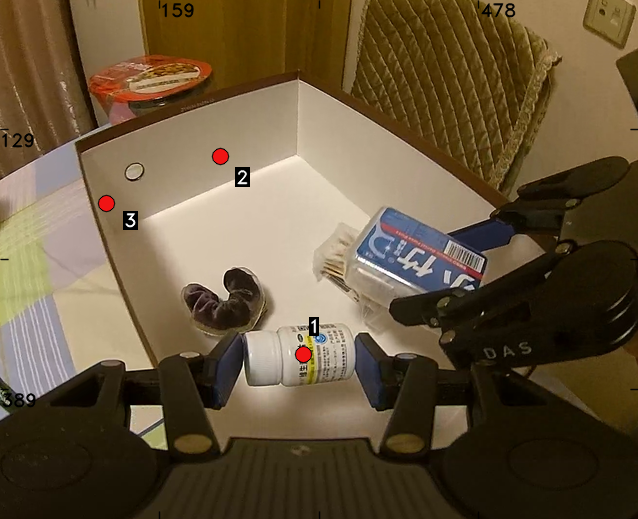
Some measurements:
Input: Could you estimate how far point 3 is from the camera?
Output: around 30.6 cm
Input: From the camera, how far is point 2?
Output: around 36.3 cm
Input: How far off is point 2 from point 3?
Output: around 12.9 cm
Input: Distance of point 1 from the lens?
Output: around 14.2 cm
